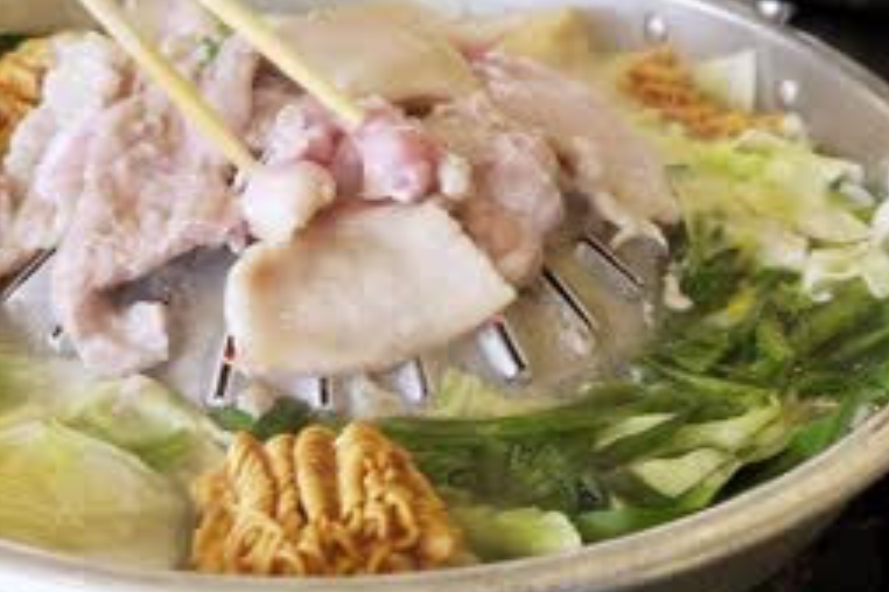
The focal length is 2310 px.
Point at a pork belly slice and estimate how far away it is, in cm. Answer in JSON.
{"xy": [358, 292], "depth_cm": 59.0}
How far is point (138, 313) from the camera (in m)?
0.606
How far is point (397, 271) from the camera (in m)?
0.592
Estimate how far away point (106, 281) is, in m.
0.606
